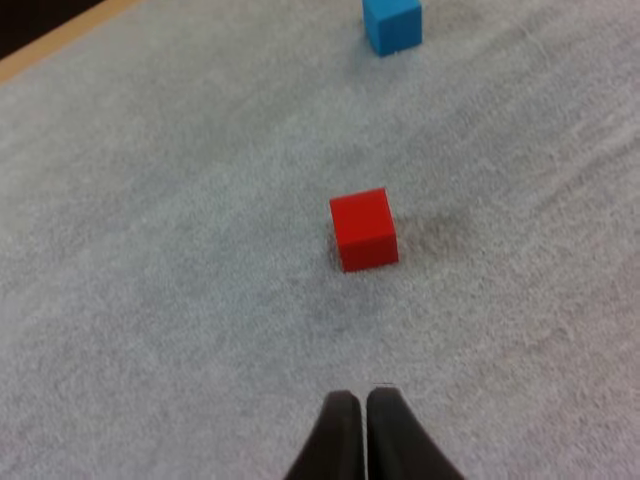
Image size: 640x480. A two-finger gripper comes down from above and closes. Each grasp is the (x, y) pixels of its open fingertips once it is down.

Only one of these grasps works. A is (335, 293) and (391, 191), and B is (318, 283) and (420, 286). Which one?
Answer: A

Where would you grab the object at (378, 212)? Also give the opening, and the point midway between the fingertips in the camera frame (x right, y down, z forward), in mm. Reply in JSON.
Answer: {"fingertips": [[323, 248], [408, 232]], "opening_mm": 60, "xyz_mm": [23, -7, 420]}

